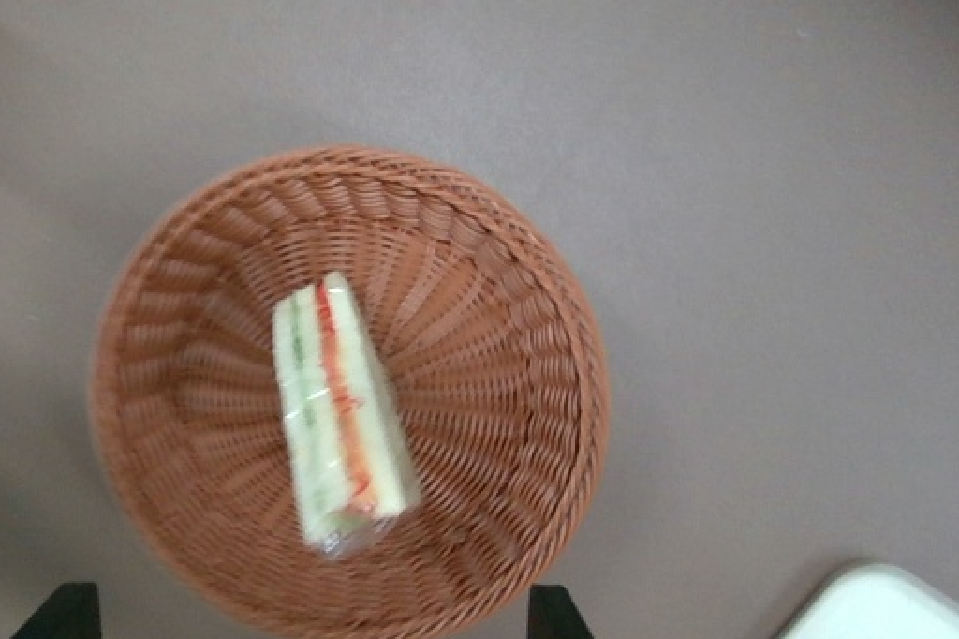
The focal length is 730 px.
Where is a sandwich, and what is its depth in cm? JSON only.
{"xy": [336, 415], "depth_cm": 36.9}
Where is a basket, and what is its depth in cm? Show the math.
Pixel: (519, 278)
Opposite edges: (179, 570), (528, 222)
Apparent span = √((528 - 179)² + (570 - 222)²) = 493 px
True span ≈ 28.7 cm
Depth = focal length × true span / apparent span = 730 × 28.7 / 493 = 42.5 cm
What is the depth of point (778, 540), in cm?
46.1
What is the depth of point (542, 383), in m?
0.43
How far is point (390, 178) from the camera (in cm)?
37.9
